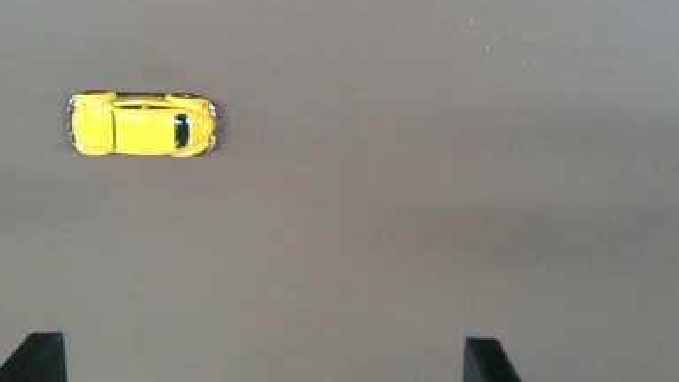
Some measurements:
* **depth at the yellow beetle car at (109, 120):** 49.4 centimeters
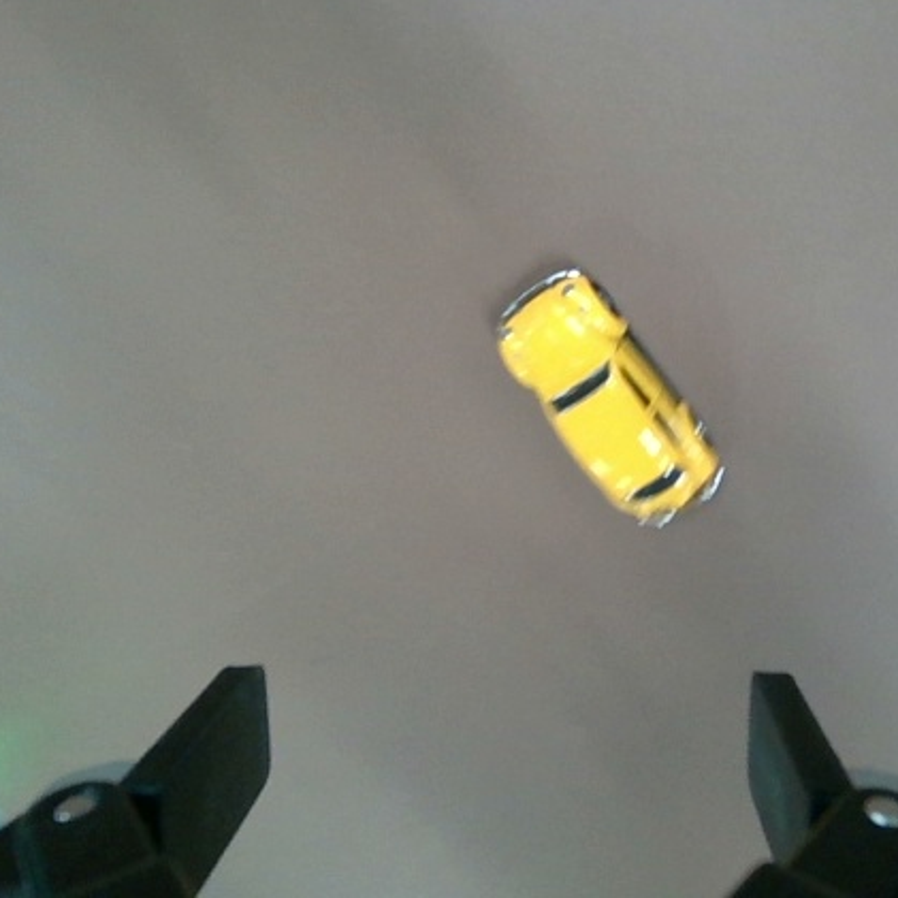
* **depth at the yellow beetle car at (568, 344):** 31.3 centimeters
